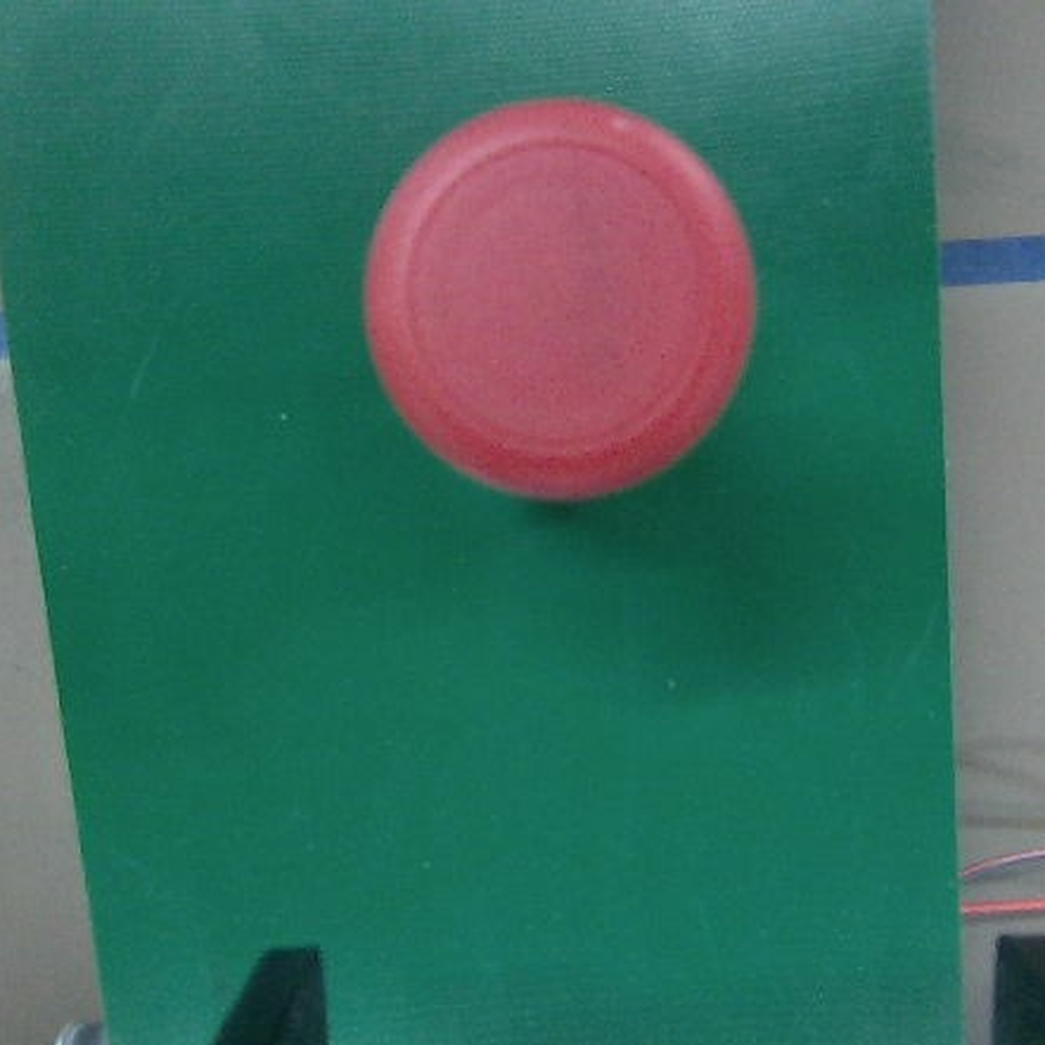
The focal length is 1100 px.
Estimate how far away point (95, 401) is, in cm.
17.4
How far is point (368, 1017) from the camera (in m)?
0.190
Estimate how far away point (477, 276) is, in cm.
13.4
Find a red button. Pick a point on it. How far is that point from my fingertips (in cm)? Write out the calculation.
Where the fingertips would meet: pixel (652, 968), depth: about 16.0 cm
Red button: pixel (562, 295), depth: about 13.5 cm
Forward = object depth - fingertip depth = 13.5 - 16.0 = -2.5 cm
Right of the fingertips: about -1.3 cm
Down from the fingertips: about -9.2 cm
Distance = sqrt(forward^2 + right^2 + down^2) = sqrt((-2.5)^2 + (-1.3)^2 + (-9.2)^2) = 9.6 cm
